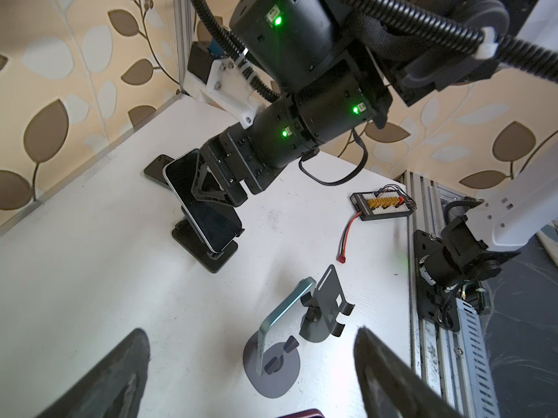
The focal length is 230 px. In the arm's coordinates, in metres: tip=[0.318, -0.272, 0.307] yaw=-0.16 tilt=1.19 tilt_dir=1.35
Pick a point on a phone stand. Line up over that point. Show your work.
Phone stand: pixel (326, 302)
Going straight down, the gripper lands at: (223, 399)
Offset right in the image ≈ 0.134 m
Offset up in the image ≈ 0.098 m
Image right, in the arm's axes = (cos(yaw), sin(yaw)) = (cos(-0.16), sin(-0.16)) = (0.987, -0.159)
Image up, in the arm's axes = (-sin(yaw), cos(yaw)) = (0.159, 0.987)
Move = offset right × image right + offset up × image up = 0.134 × (0.987, -0.159) + 0.098 × (0.159, 0.987) = (0.148, 0.075) m
Target = tip + move = (0.318, -0.272) + (0.148, 0.075) = (0.466, -0.197) m
Length of the move = √(0.148² + 0.075²) = 0.166 m
Lined up already (within 0.02 m)? 0.166 ≥ 0.02, so no
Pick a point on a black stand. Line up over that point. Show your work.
Black stand: pixel (185, 234)
Going straight down, the gripper lands at: (223, 399)
Offset right in the image ≈ -0.091 m
Offset up in the image ≈ 0.228 m
Image right, in the arm's axes = (cos(yaw), sin(yaw)) = (cos(-0.16), sin(-0.16)) = (0.987, -0.159)
Image up, in the arm's axes = (-sin(yaw), cos(yaw)) = (0.159, 0.987)
Move = offset right × image right + offset up × image up = -0.091 × (0.987, -0.159) + 0.228 × (0.159, 0.987) = (-0.054, 0.240) m
Target = tip + move = (0.318, -0.272) + (-0.054, 0.240) = (0.264, -0.032) m
Length of the move = √((-0.054)² + 0.240²) = 0.246 m
Lined up already (within 0.02 m)? 0.246 ≥ 0.02, so no
